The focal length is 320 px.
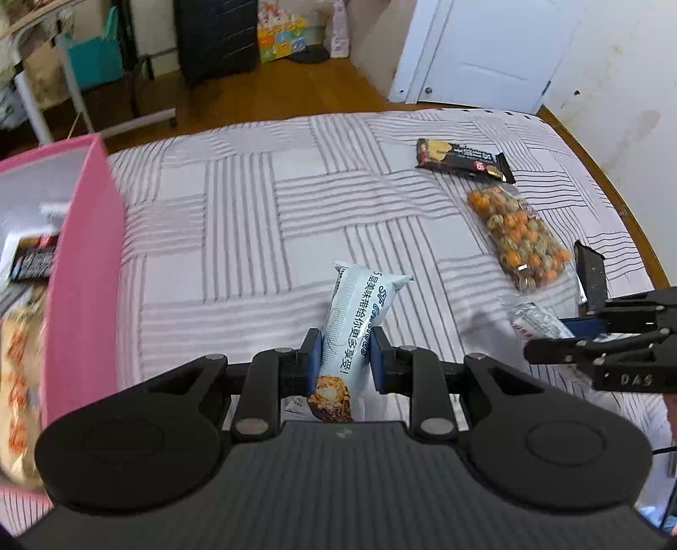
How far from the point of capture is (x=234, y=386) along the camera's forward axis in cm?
8.8

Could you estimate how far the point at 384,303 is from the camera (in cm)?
15.7

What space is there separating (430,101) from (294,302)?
1384mm

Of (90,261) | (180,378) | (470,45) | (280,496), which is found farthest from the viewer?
(470,45)

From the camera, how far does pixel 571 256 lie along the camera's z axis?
329 mm

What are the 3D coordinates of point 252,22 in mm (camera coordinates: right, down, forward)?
(-389, -1035, 1038)

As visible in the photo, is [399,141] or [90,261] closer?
[90,261]

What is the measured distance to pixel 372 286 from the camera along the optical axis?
0.159 metres

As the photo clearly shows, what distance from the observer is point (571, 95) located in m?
1.229

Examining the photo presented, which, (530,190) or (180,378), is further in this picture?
(530,190)

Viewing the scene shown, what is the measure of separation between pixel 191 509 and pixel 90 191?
0.849 feet

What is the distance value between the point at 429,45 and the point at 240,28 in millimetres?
808

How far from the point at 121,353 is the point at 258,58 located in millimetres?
1499

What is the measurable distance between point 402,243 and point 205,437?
270mm

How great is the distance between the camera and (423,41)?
3.332 feet

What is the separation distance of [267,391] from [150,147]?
0.409 m

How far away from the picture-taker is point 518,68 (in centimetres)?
119.6

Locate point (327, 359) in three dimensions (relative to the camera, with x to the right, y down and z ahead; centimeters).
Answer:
(-0.7, 4.5, 14.1)

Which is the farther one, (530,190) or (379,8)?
(379,8)

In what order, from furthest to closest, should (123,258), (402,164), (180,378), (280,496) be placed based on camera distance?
(402,164), (123,258), (180,378), (280,496)

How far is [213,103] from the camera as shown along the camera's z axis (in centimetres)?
110.4

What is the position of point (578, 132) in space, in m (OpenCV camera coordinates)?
(1.321, -0.724, 1.289)

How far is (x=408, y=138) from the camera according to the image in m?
0.406
